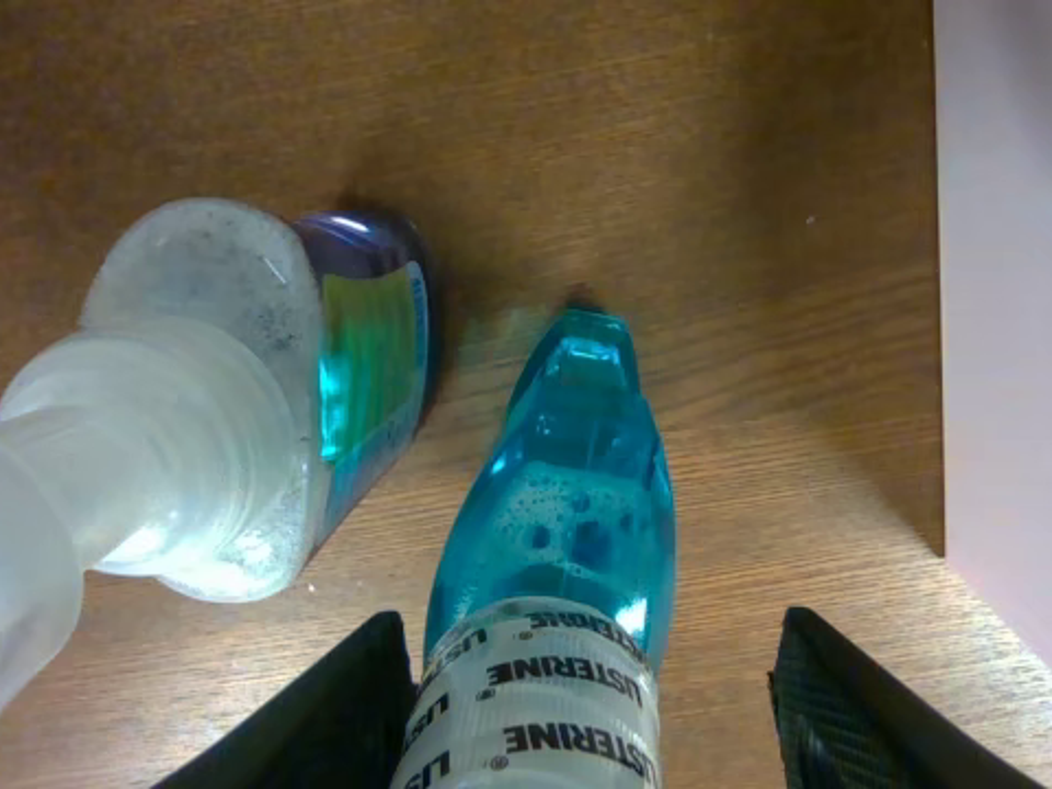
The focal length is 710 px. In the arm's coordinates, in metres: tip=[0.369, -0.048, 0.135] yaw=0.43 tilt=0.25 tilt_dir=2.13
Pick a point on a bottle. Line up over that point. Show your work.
Bottle: pixel (196, 435)
Going straight down, the gripper lands at: (592, 647)
Offset right in the picture ≈ -0.063 m
Offset up in the picture ≈ 0.023 m
Picture right, in the arm's axes = (cos(yaw), sin(yaw)) = (cos(0.43), sin(0.43)) = (0.909, 0.417)
Picture up, in the arm's axes = (-sin(yaw), cos(yaw)) = (-0.417, 0.909)
Move = offset right × picture right + offset up × picture up = -0.063 × (0.909, 0.417) + 0.023 × (-0.417, 0.909) = (-0.067, -0.005) m
Target = tip + move = (0.369, -0.048) + (-0.067, -0.005) = (0.302, -0.053) m
Length of the move = √((-0.067)² + (-0.005)²) = 0.067 m
Lined up to begin with (within 0.02 m)? 0.067 ≥ 0.02, so no
